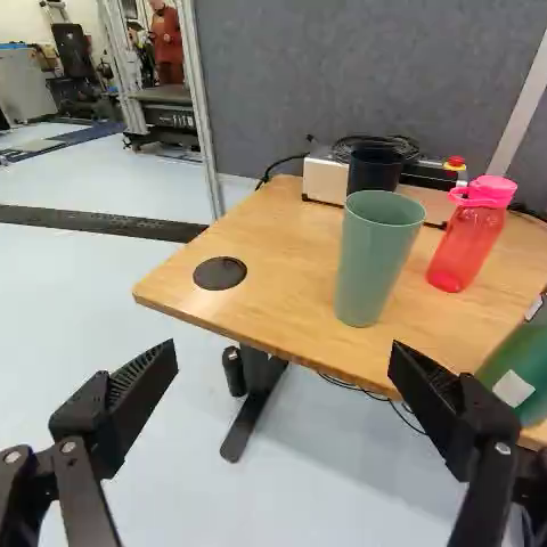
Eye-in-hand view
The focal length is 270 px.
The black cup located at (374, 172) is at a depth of 0.427 meters.
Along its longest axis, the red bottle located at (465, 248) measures 0.176 meters.
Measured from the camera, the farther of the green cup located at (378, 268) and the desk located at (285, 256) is the desk.
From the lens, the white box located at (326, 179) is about 0.646 meters away.
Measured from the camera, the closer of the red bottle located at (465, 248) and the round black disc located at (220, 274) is the red bottle.
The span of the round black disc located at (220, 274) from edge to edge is 0.094 meters.
